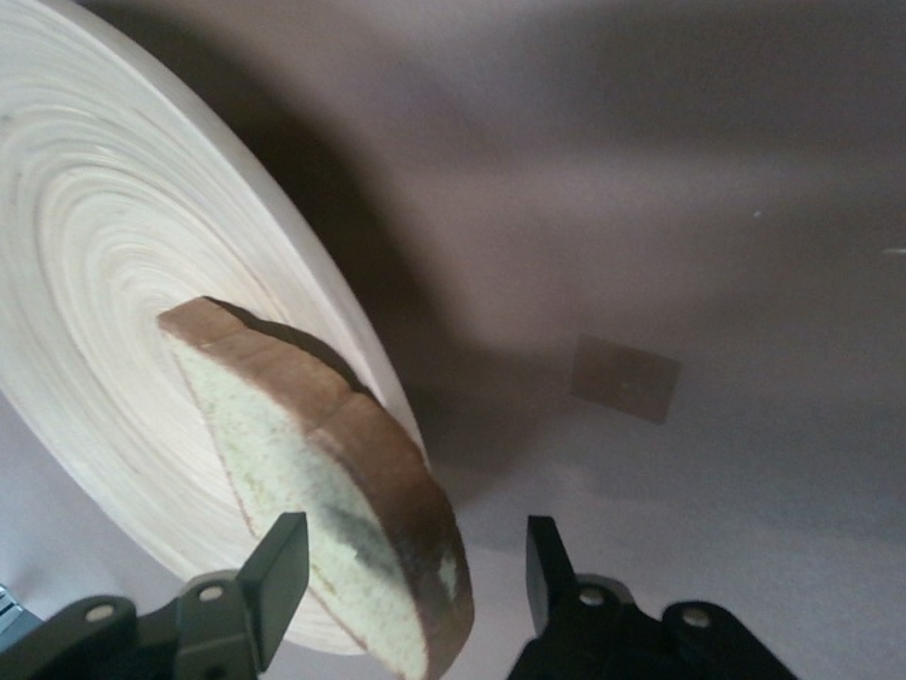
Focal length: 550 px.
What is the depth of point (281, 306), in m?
0.177
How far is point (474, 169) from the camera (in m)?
0.148
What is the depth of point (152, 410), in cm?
29.0
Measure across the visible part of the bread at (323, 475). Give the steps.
True size ≈ 15.4 cm
Edges: (167, 311), (469, 630)
Size in the image = √((469 − 167)² + (630 − 311)²) = 439 px
